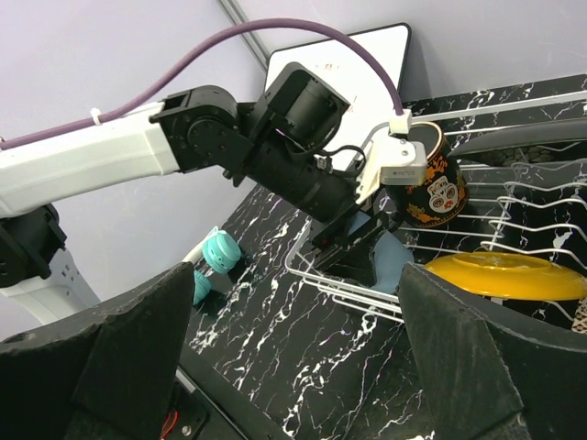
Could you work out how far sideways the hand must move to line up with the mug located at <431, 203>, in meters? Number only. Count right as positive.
0.182
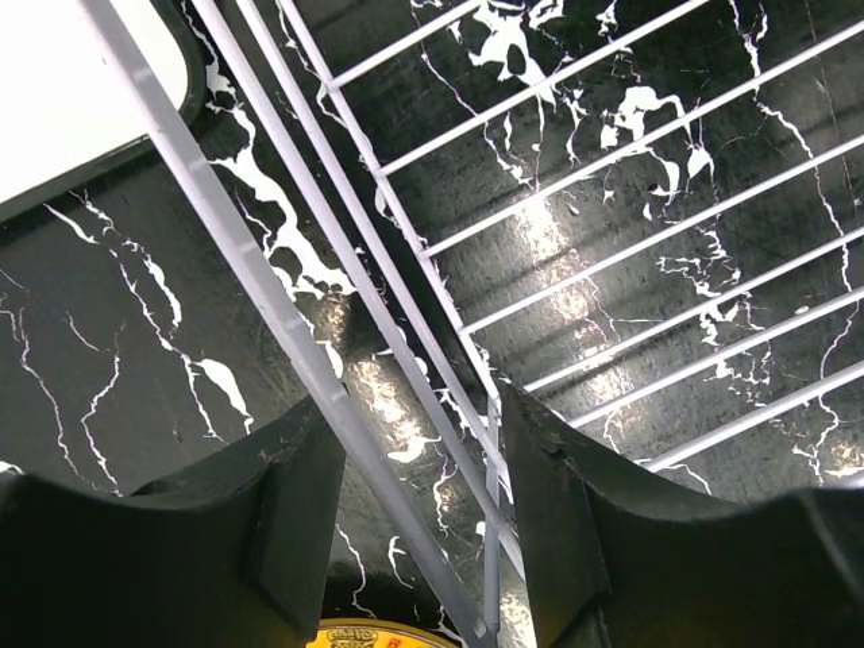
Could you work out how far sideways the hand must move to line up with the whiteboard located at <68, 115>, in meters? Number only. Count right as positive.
-0.112
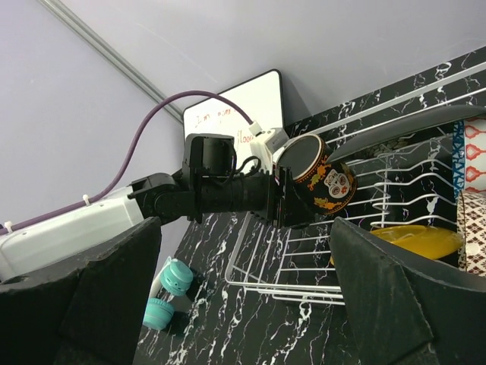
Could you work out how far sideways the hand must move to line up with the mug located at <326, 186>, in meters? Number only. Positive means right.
0.132
